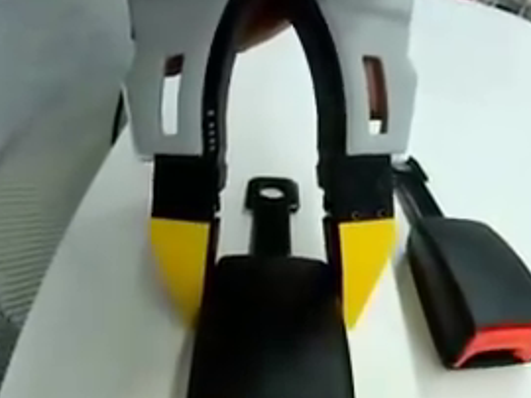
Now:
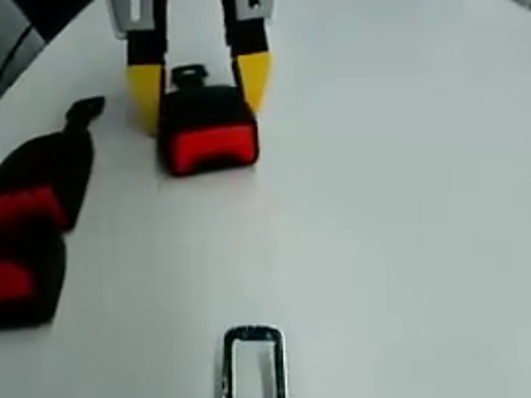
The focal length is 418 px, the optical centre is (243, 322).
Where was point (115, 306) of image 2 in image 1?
out of view
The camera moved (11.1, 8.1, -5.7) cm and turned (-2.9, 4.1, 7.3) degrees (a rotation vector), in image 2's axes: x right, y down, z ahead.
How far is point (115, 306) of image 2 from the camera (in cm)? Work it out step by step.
Same point in image 1: out of view, so can't triangulate
Depth ~ 17.9 cm
